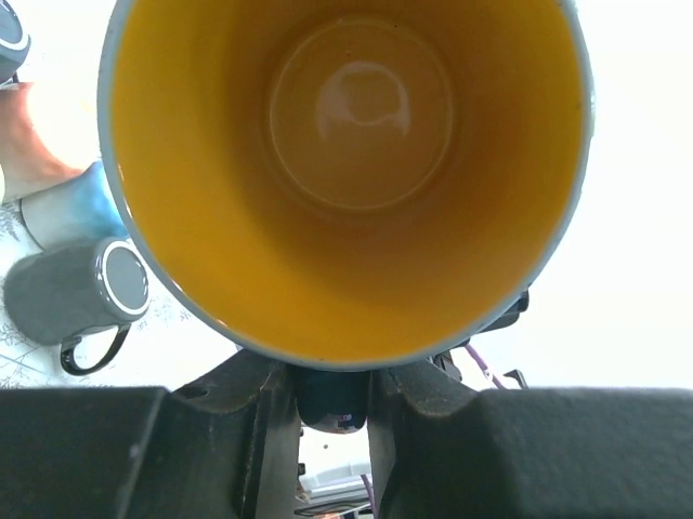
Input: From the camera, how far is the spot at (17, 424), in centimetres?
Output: 3.2 centimetres
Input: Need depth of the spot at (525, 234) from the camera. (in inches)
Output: 3.4 inches
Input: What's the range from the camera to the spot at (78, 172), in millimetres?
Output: 377 millimetres
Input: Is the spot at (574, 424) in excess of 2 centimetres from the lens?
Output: yes
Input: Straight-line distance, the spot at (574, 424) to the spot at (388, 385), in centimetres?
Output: 5.1 centimetres
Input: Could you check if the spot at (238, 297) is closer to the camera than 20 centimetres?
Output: yes
